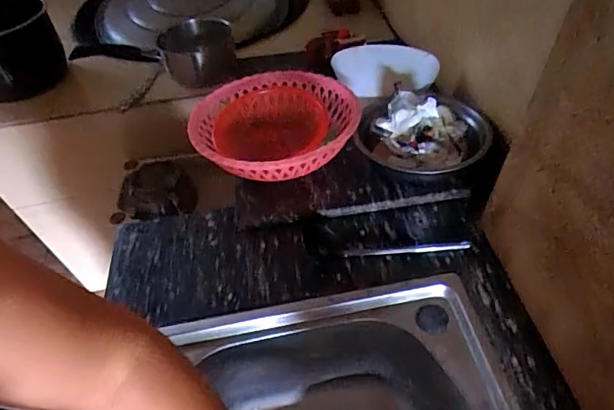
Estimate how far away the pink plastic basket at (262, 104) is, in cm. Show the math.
Edges: (186, 126), (357, 126)
True size ≈ 27.8 cm
Size in the image = 357 - 186 = 171 px
Focal length ≈ 460 px
Distance from the camera = focal length * true size / size in the image = 460 * 27.8 / 171 = 74.8 cm
